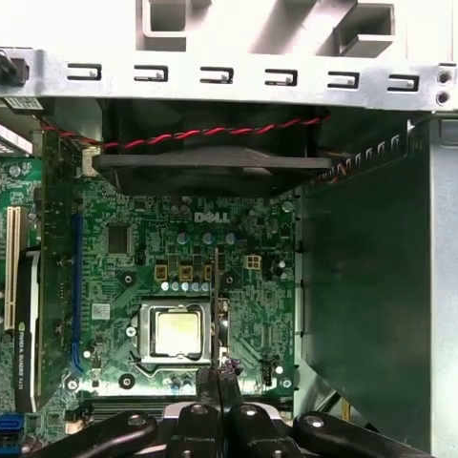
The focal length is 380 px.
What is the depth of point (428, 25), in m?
0.309
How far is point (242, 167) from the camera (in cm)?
14.3
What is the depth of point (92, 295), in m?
0.281
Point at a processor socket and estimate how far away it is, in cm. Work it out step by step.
Pixel: (173, 324)
Edge pixels: (174, 298), (174, 364)
Size in pixels = 364 - 298 = 66 px
Physical size: about 4.8 cm
Depth = focal length * physical size / size in pixels = 380 * 4.8 / 66 = 27.6 cm
